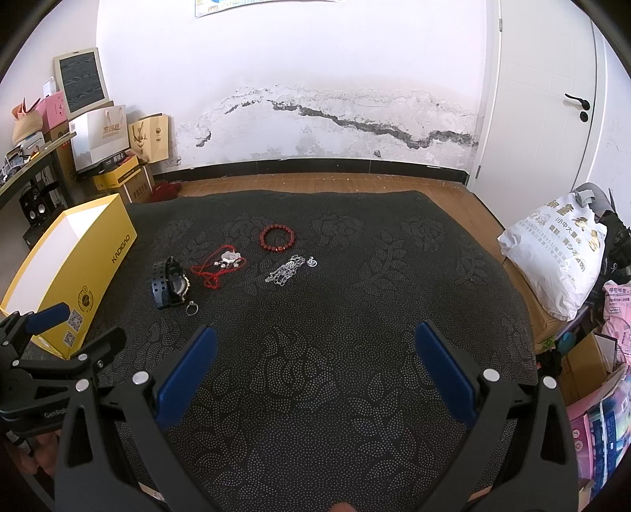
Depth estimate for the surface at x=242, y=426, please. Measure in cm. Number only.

18.7

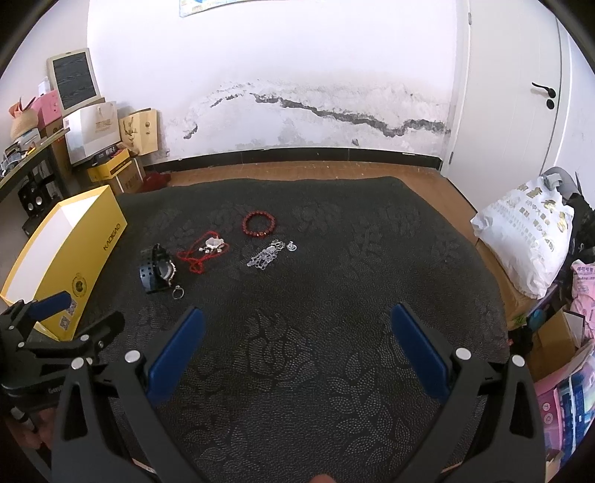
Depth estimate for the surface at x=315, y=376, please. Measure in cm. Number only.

21.1

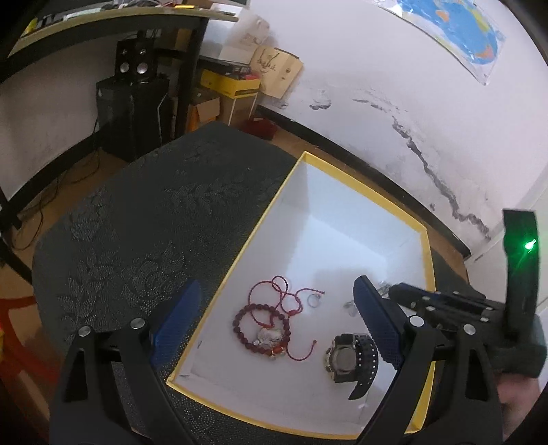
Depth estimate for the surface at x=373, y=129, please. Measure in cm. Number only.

129.3

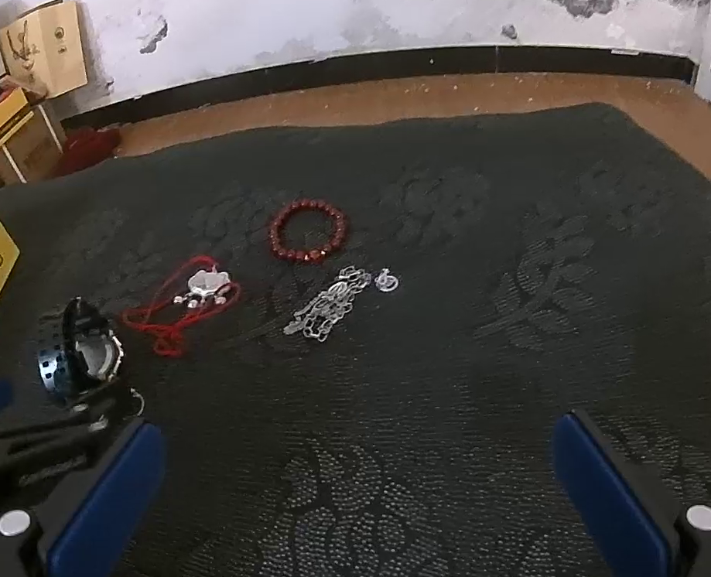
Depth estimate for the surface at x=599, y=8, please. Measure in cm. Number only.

125.6

